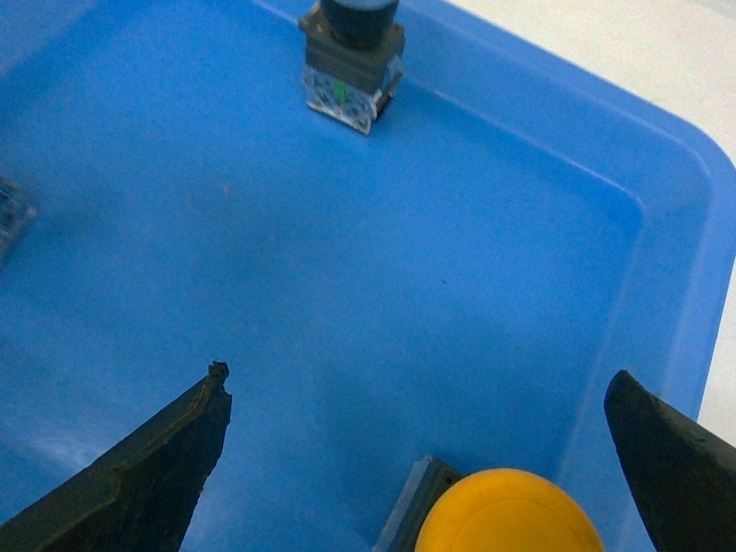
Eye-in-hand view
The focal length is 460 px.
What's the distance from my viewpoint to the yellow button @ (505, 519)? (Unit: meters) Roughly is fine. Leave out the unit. 0.09
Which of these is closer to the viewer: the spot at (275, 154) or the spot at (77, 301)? spot at (77, 301)
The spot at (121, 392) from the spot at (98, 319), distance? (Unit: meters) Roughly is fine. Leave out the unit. 0.03
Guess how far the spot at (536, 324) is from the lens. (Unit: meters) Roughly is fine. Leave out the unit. 0.19
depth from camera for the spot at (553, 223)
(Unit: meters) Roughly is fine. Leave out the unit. 0.21
